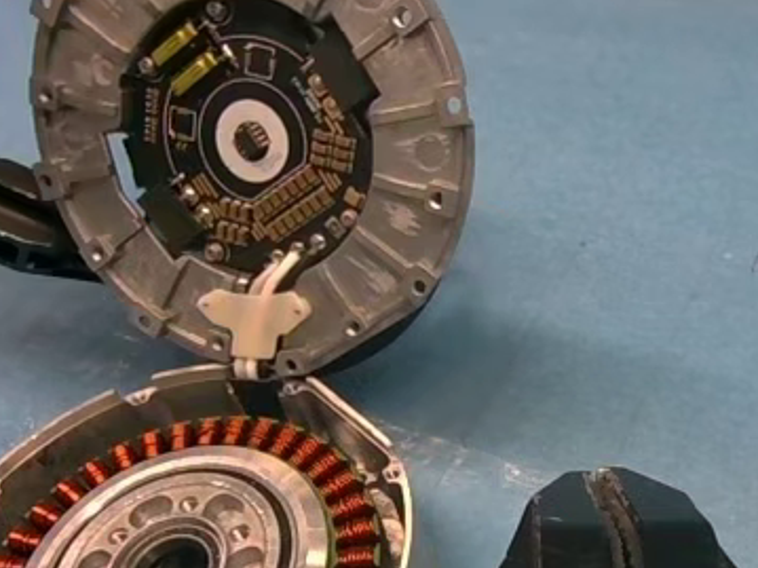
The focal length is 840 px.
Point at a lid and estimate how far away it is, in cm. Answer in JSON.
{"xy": [267, 64], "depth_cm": 16.9}
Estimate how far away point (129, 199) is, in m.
0.182
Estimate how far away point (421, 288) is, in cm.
17.1
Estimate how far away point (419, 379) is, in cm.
21.4
